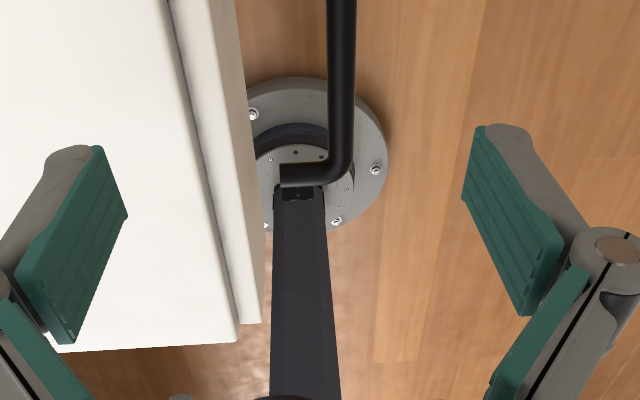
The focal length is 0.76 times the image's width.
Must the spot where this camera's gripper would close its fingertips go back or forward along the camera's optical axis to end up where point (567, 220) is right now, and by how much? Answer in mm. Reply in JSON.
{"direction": "back", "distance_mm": 36}

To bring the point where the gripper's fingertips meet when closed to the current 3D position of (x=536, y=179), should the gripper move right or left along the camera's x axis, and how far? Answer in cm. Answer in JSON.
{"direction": "right", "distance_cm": 5.6}

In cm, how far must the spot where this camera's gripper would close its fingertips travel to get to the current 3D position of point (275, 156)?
73.6

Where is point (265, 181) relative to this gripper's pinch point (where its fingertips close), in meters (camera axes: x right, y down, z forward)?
(-0.092, -0.026, 0.765)

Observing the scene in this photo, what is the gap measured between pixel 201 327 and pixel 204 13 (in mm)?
180

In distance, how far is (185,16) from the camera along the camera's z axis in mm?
179

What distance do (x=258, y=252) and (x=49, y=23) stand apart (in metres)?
0.170

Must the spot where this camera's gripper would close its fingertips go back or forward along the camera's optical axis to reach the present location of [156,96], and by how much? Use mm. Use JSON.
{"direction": "forward", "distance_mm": 52}

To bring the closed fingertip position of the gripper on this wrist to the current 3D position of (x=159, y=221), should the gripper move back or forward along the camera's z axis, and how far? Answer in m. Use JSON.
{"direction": "forward", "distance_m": 0.094}

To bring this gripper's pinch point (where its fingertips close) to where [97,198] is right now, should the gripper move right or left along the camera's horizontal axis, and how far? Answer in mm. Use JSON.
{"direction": "left", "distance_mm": 48}

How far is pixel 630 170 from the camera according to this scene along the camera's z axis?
3.531ft

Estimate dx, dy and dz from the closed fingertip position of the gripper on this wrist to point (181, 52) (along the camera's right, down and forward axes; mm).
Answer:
(-45, -48, 51)

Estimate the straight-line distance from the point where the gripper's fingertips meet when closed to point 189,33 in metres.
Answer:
0.082

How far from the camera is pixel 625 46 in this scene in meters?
0.885

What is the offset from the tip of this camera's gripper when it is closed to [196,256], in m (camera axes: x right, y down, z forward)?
(-0.055, 0.036, 0.111)

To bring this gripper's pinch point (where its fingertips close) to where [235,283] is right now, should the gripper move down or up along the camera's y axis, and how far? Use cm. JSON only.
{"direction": "down", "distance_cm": 5.5}

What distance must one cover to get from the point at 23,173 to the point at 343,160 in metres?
0.149

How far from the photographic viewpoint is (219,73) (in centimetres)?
19.5

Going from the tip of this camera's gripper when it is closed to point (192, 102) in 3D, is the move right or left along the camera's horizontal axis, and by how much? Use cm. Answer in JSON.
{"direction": "left", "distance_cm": 4.5}

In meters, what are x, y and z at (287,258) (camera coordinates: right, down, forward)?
(-0.050, 0.090, 0.761)
